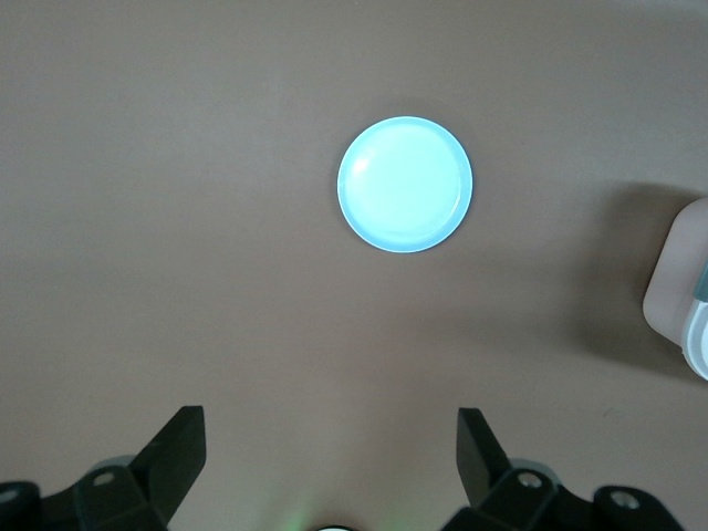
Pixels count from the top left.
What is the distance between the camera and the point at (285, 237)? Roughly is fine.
64 cm.

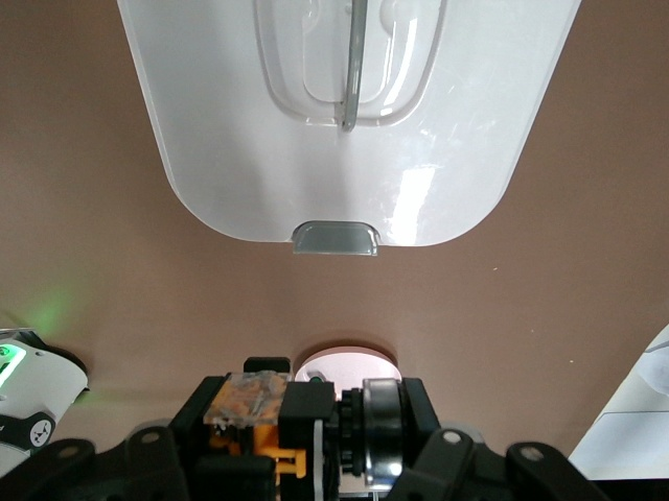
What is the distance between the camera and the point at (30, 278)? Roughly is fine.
55 cm.

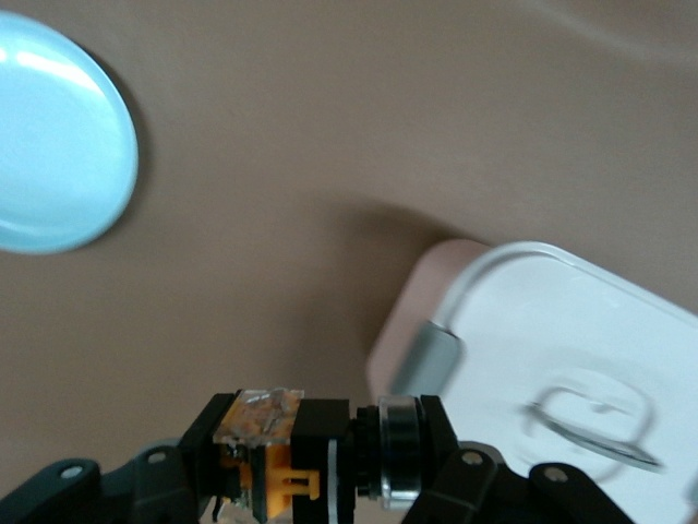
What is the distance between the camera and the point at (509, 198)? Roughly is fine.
44 cm.

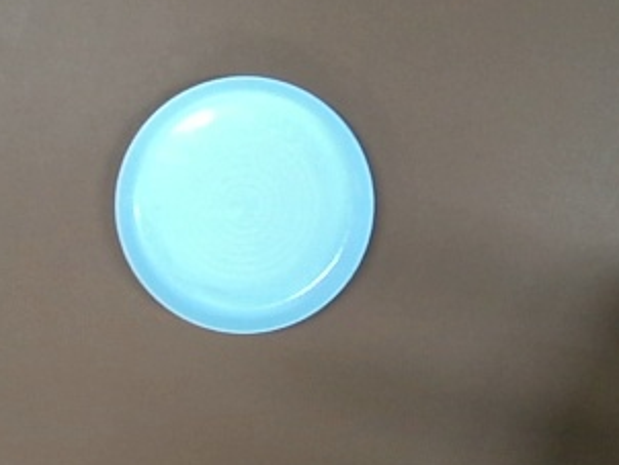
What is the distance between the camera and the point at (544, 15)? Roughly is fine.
59 cm.

